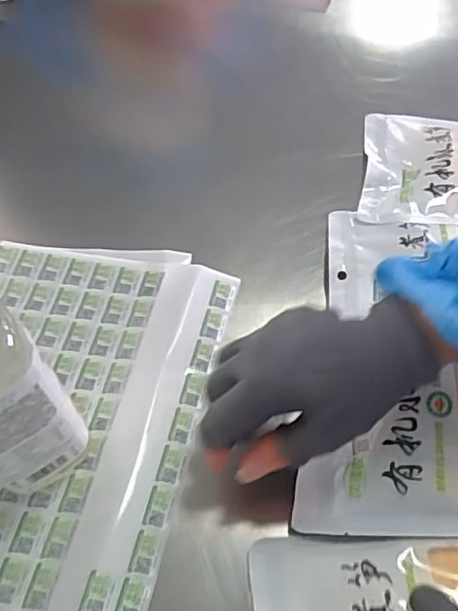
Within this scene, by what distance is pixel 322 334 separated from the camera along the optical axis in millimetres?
328

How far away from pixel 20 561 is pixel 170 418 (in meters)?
0.12

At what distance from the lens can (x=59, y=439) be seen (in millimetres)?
377

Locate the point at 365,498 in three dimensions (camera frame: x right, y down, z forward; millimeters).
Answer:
(88, 123, 366)

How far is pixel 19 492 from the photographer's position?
409 millimetres

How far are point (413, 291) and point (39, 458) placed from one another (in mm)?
242

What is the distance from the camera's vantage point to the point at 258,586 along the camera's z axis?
0.36m

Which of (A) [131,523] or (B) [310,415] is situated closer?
(B) [310,415]

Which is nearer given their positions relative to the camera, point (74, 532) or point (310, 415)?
point (310, 415)

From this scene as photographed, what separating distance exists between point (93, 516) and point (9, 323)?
0.468ft

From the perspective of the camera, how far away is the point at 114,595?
1.196 feet

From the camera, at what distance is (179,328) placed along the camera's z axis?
18.16 inches

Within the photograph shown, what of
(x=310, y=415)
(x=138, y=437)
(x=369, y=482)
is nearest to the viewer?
(x=310, y=415)

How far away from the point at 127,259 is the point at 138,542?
0.23 meters

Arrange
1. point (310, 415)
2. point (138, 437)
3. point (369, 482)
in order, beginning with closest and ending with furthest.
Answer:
point (310, 415) < point (369, 482) < point (138, 437)

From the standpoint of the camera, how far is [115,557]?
37.4 centimetres

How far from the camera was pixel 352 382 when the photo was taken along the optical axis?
11.96 inches

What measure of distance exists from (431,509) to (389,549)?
3.7 centimetres

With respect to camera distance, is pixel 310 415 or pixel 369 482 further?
pixel 369 482

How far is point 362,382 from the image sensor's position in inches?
11.99

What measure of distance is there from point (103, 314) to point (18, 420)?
158 millimetres

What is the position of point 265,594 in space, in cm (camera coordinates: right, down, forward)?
(2.4, 17.5, 35.7)

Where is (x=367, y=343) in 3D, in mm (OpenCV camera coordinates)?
(76, 21, 311)
